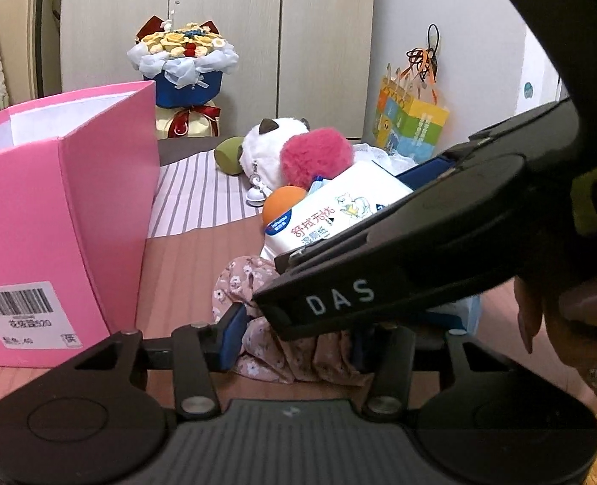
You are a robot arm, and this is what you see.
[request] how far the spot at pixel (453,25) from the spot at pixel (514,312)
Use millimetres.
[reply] 795 mm.
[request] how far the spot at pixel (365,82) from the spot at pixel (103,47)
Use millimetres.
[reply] 898 mm.
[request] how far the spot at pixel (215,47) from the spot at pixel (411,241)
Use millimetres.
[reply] 751 mm.
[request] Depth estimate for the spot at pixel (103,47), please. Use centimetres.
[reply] 67.7 cm.
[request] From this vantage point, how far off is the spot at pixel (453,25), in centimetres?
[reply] 61.8 cm.
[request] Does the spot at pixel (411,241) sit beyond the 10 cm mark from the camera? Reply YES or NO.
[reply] NO.
